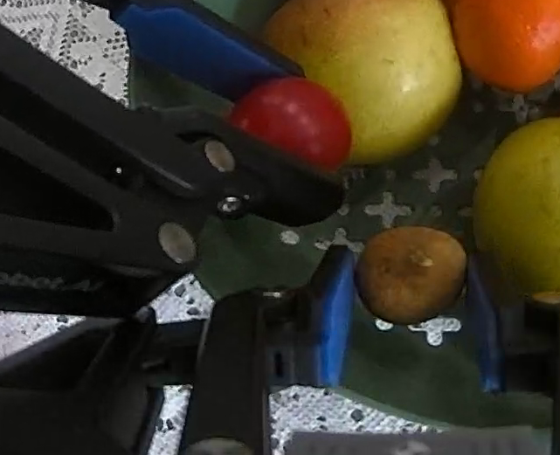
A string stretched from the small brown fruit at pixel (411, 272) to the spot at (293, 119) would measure 4.6 cm.
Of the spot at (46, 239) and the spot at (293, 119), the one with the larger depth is the spot at (293, 119).
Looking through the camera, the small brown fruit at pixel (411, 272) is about 14.6 cm away.
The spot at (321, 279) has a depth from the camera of 13.1 cm.
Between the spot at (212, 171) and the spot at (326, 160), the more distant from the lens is the spot at (326, 160).
